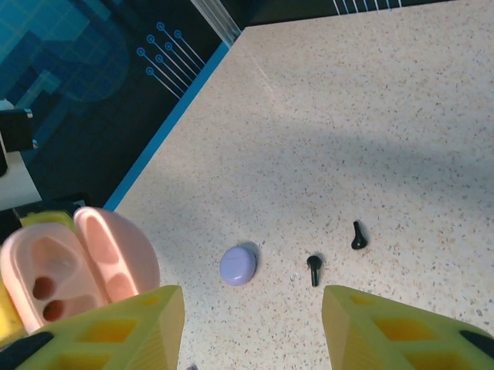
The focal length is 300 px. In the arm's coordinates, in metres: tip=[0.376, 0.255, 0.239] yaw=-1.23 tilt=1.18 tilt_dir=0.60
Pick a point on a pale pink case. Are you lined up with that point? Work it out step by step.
Pale pink case: pixel (60, 274)
Spot straight below the gripper: (401, 368)
Offset right in the image: about -0.057 m
Offset up in the image: about 0.010 m
Image right, in the arm's axes = (cos(yaw), sin(yaw)) = (cos(-1.23), sin(-1.23)) = (0.334, -0.942)
Image up, in the arm's axes = (-sin(yaw), cos(yaw)) = (0.942, 0.334)
Move = offset right * image right + offset up * image up = -0.057 * (0.334, -0.942) + 0.010 * (0.942, 0.334) = (-0.010, 0.057) m
New position = tip + move = (0.376, 0.255) + (-0.010, 0.057) = (0.366, 0.312) m
Length of the move = sqrt((-0.010)^2 + 0.057^2) = 0.058 m
Lined up (within 0.02 m)? 0.058 >= 0.02, so no
